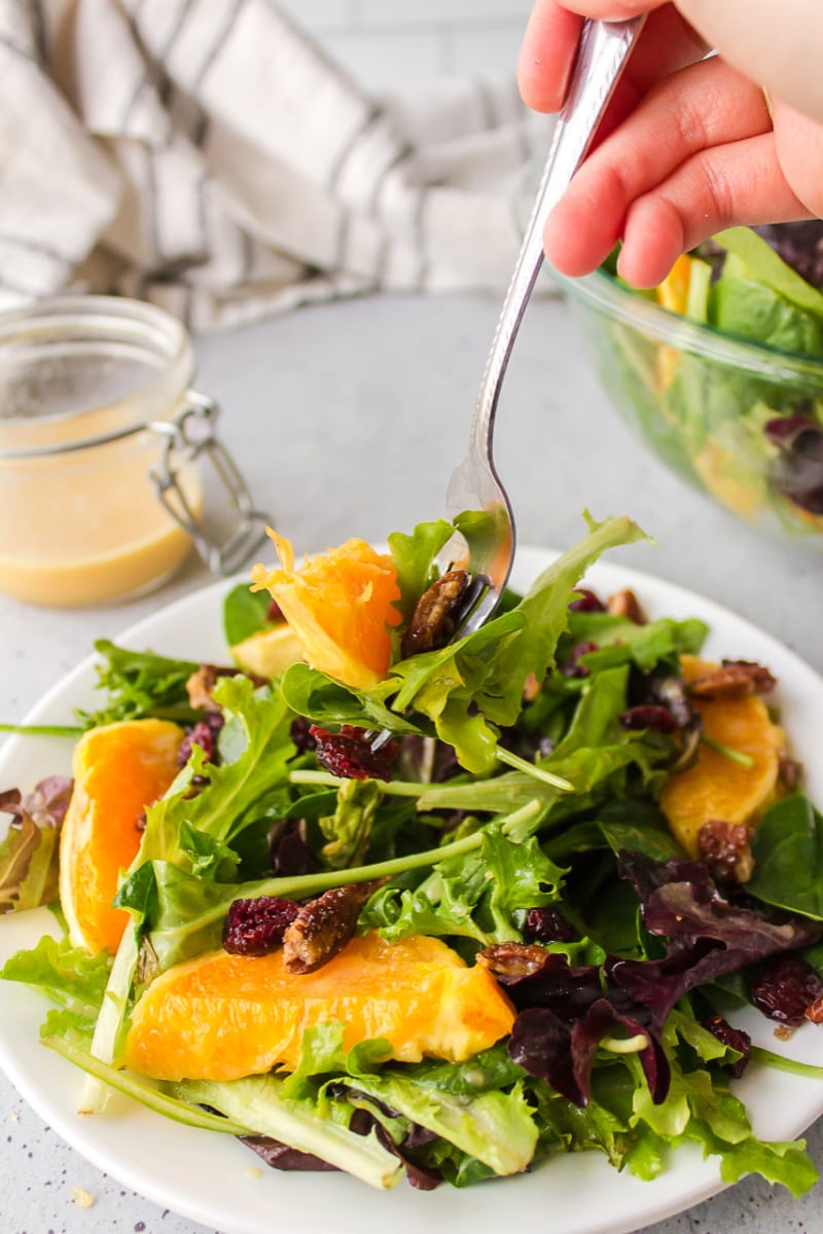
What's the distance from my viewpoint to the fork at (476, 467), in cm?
Its depth is about 36.6 centimetres.
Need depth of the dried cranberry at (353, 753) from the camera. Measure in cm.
I'd estimate 35.6 centimetres.
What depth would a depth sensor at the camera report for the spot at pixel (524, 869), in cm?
Roughly 35.4 centimetres from the viewpoint.
